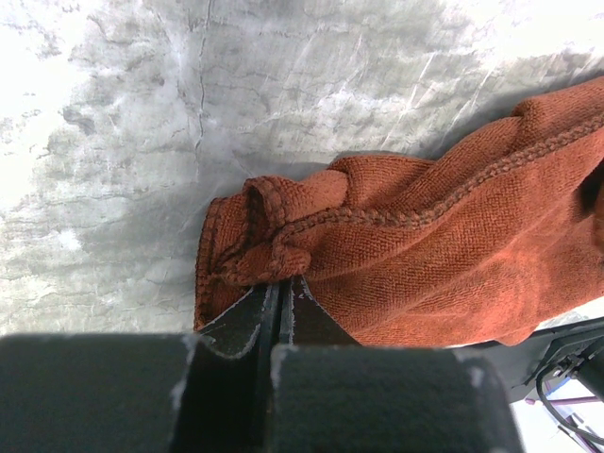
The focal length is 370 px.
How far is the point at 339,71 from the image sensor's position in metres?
0.124

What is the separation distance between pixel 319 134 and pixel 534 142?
0.080 meters

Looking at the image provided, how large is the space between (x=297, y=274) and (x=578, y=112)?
0.125 meters

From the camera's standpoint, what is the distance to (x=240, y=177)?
0.132 metres

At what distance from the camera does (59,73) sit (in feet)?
0.309

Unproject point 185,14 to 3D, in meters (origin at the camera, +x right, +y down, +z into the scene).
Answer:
(-0.031, -0.057, 0.098)

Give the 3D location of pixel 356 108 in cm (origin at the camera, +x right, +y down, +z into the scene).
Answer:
(2.0, -4.4, 13.5)

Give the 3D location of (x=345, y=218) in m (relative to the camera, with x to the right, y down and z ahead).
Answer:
(0.015, -0.003, 0.122)

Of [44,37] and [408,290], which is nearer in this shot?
[44,37]

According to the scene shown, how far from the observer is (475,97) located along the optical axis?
155 millimetres

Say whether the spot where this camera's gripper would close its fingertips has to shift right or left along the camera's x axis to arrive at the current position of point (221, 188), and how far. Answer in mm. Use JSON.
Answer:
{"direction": "left", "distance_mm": 22}

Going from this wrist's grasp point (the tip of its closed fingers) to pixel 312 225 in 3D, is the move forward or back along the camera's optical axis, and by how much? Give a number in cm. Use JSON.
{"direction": "back", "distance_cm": 3.0}

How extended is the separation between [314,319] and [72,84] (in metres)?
0.088

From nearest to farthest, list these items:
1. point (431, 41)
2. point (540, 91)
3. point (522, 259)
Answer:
point (431, 41) → point (540, 91) → point (522, 259)

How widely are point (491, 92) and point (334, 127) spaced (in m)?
0.076

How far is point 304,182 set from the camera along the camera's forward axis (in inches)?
4.87

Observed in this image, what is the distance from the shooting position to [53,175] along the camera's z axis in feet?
0.351

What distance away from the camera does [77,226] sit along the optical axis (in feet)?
0.388

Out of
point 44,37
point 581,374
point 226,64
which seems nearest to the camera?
point 44,37

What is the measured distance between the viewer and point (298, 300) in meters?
0.103

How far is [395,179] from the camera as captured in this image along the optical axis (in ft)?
0.455

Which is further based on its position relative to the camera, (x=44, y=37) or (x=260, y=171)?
(x=260, y=171)

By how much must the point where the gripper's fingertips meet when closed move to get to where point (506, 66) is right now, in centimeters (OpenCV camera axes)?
(9.2, -8.6, 0.3)

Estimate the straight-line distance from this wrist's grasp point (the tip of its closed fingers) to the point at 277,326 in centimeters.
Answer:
5.9

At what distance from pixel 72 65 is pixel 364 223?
0.310 ft

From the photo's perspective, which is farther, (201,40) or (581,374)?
(581,374)

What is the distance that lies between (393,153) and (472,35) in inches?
2.03
